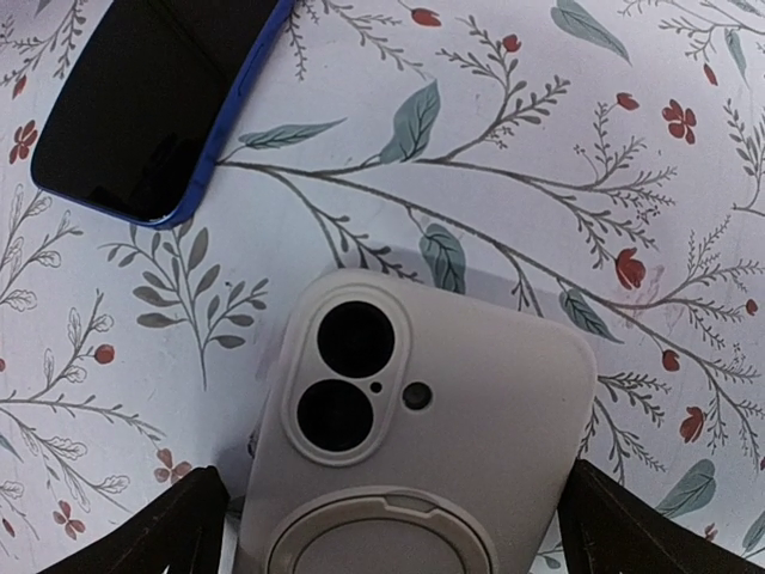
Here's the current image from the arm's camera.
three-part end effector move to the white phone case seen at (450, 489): 1.4 centimeters to the right / 0.9 centimeters up / 0.6 centimeters back.
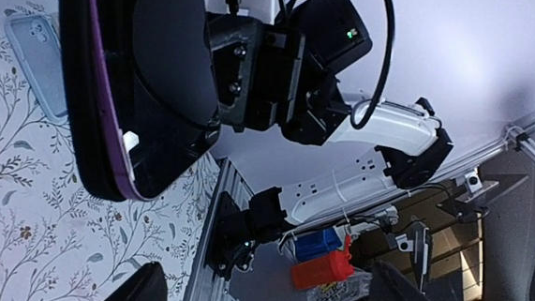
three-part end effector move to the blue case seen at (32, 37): 31.0 centimeters to the left / 4.1 centimeters up / 28.6 centimeters forward.
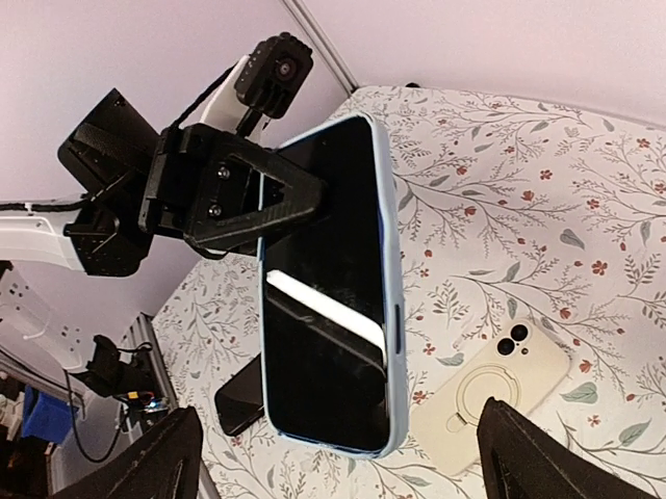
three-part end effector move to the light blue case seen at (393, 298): 2.0 centimeters to the right / 1.6 centimeters up / 4.5 centimeters forward.
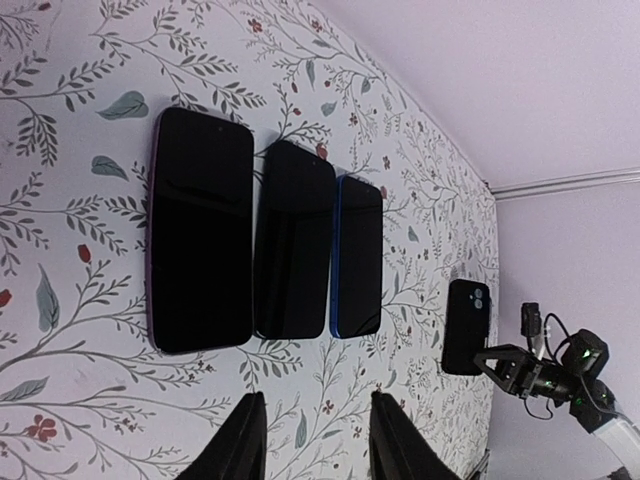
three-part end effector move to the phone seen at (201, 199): 7.0 centimeters to the left / 2.2 centimeters up / 12.3 centimeters forward.
